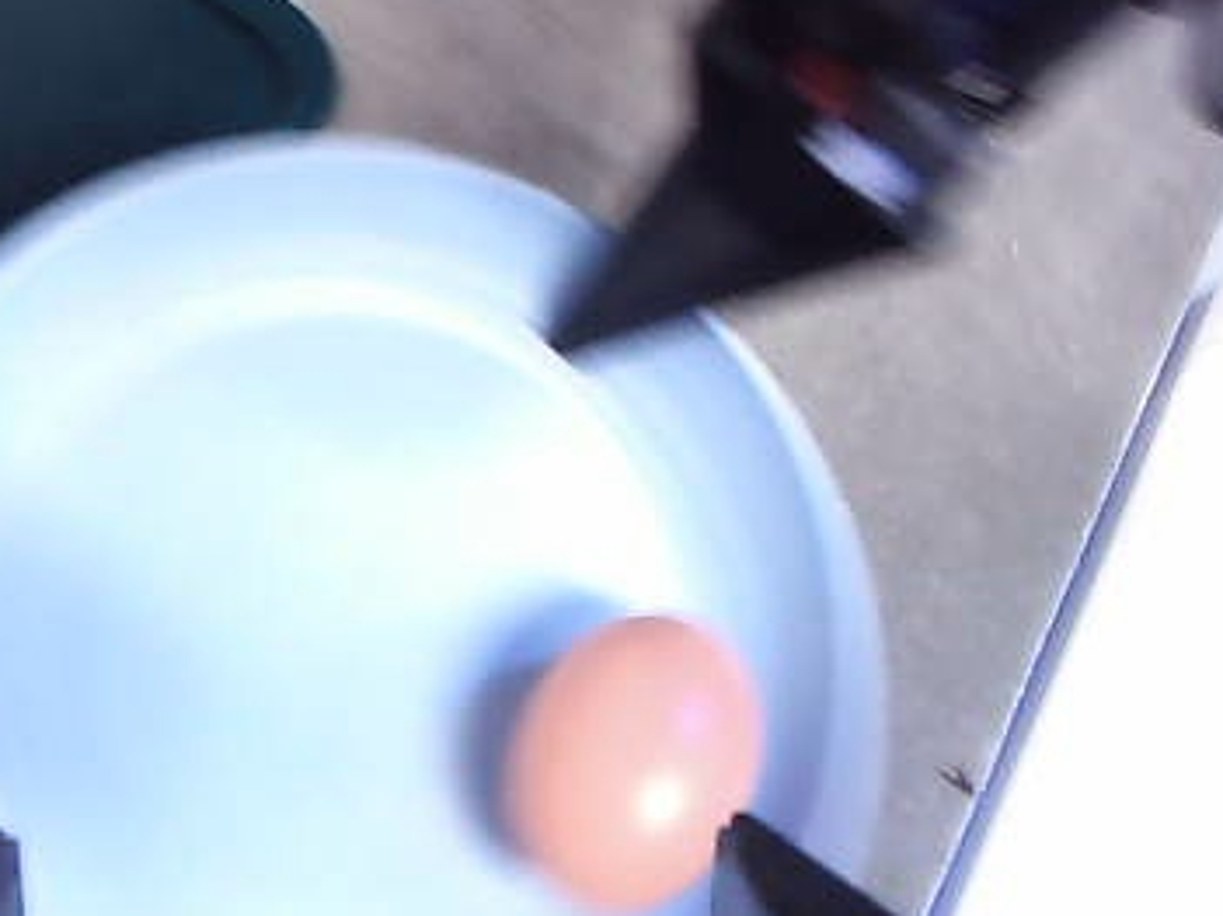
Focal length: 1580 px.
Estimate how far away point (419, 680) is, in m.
0.323
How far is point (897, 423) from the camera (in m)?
0.412
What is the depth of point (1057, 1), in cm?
26.1
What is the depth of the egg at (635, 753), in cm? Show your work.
Actual size ≈ 5.4 cm
Edge pixels: (557, 884), (708, 633)
Apparent size = √((708 − 557)² + (884 − 633)²) = 293 px
Distance = focal length × actual size / apparent size = 1580 × 5.4 / 293 = 29.1 cm
